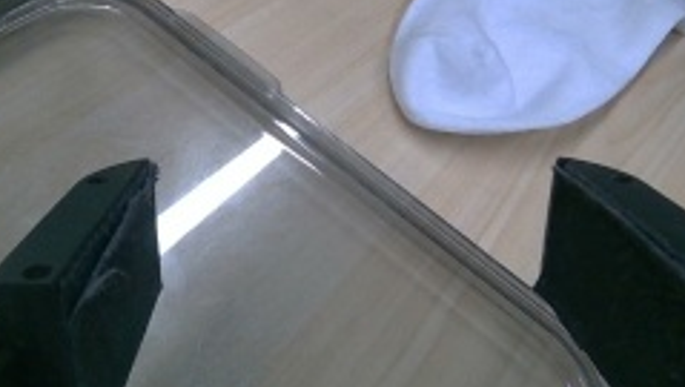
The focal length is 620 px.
Could you tell me how far apart the spot at (471, 12) and the spot at (276, 316) really are? Tell me briefly. Answer: Roughly 14.6 centimeters.
The spot at (116, 50) or the spot at (574, 204): which one is nearer the camera? Tell me briefly. Answer: The spot at (574, 204), I think.
Am I right that the spot at (239, 133) is closer to the camera than the spot at (471, 12), or not? True or false? Answer: True
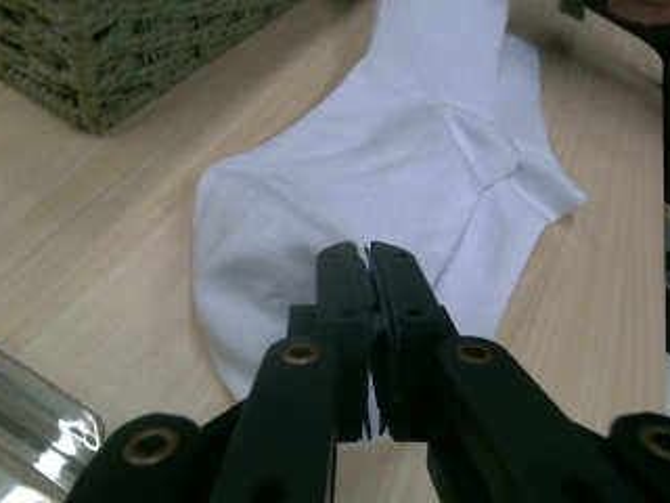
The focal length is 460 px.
Could you tell me how far apart the spot at (84, 248) and the spot at (648, 170) really are? Tell me briefly. Answer: Roughly 29.5 centimeters.
The spot at (84, 248) or the spot at (465, 355): which one is nearer the camera? Tell me briefly. Answer: The spot at (465, 355), I think.
Am I right that the spot at (648, 170) is closer to the camera than the spot at (114, 382), or not? True or false? Answer: False
